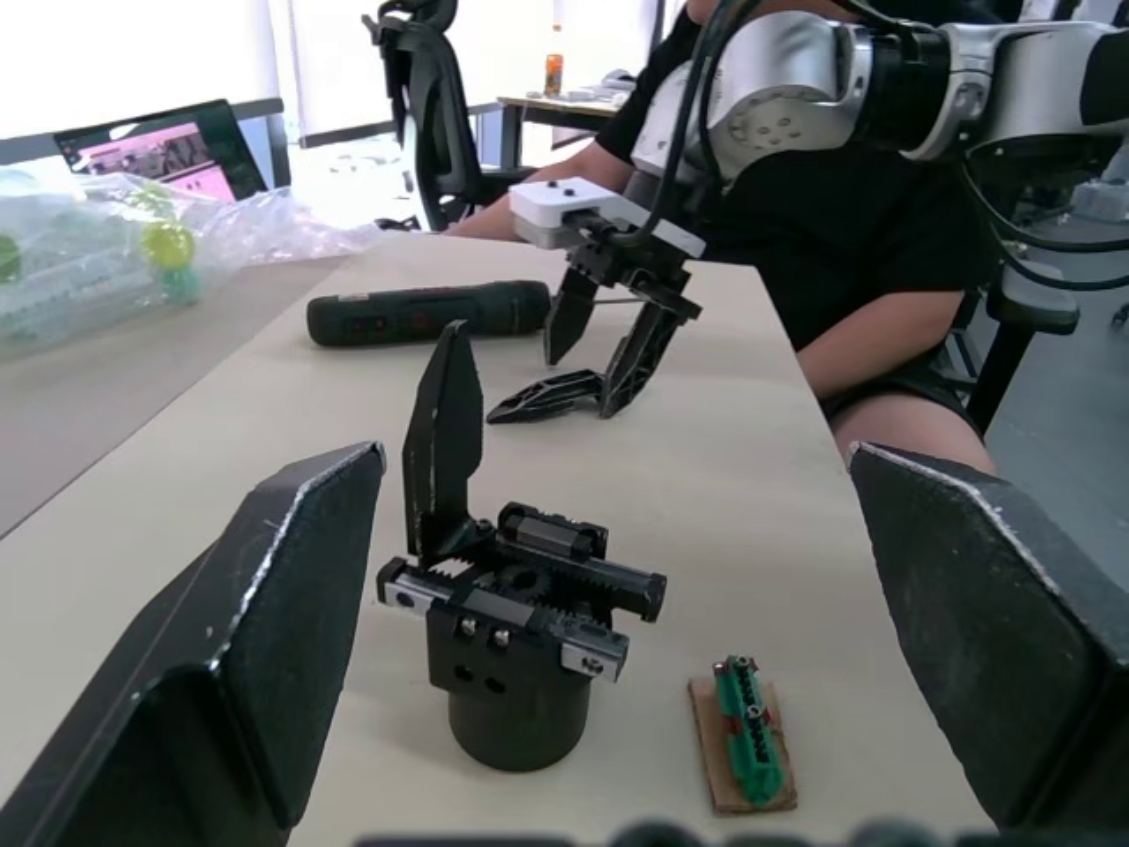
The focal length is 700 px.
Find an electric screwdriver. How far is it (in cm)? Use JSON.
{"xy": [512, 307], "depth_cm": 50.4}
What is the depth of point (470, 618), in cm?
19.0
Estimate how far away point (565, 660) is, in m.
0.191
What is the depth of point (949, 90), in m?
0.320
